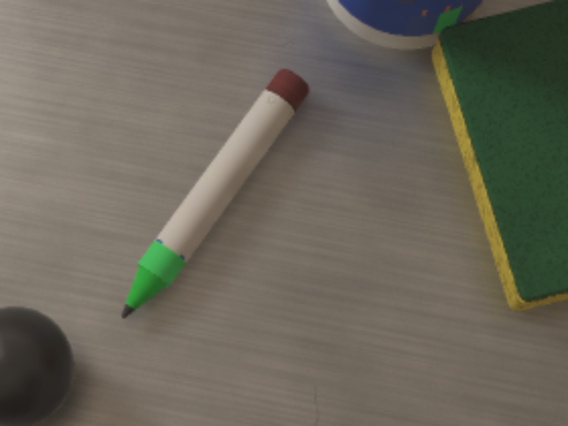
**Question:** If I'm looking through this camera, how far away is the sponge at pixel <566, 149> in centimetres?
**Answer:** 55.0

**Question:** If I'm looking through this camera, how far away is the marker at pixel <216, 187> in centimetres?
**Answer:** 55.4

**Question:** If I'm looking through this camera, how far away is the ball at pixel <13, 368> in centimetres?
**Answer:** 50.8

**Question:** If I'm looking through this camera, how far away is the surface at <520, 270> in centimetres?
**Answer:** 53.9

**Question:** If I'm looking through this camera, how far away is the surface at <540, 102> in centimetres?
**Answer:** 55.4

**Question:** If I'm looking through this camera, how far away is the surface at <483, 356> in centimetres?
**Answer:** 55.9

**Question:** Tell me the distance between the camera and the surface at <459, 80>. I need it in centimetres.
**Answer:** 55.4

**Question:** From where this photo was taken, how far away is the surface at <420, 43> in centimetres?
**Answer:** 57.9

